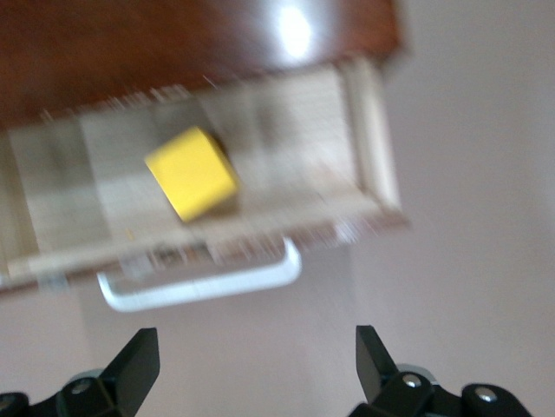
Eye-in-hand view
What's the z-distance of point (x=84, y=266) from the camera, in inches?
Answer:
It's 9.7 inches away.
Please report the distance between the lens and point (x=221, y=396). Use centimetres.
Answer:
Looks like 43.1 centimetres.
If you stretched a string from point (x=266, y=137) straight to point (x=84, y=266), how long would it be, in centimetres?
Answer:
My estimate is 17.9 centimetres.
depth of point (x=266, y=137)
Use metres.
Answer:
About 0.304 metres from the camera.
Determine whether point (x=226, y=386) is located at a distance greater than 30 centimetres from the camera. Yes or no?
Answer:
Yes.
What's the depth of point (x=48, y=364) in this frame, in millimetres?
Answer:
430 millimetres from the camera.
